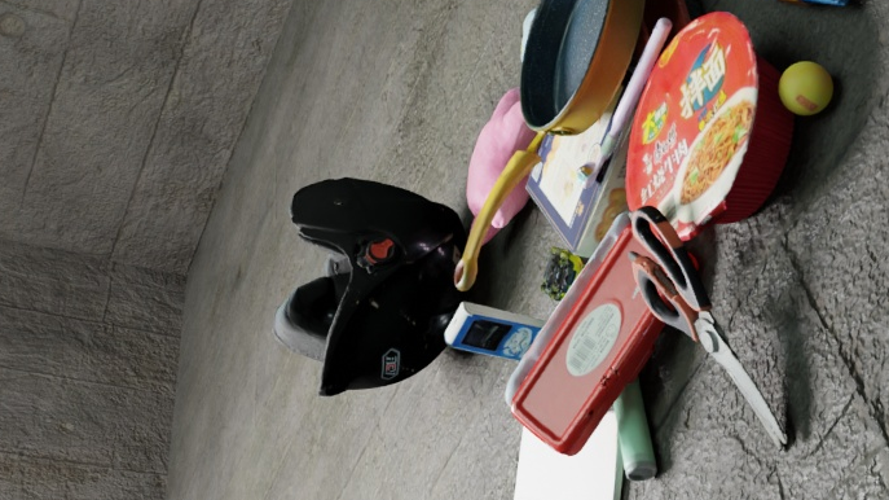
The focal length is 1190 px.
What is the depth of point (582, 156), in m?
1.16
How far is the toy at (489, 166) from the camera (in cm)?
137.1
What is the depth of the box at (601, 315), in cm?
103.1
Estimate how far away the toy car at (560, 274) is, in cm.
118.9
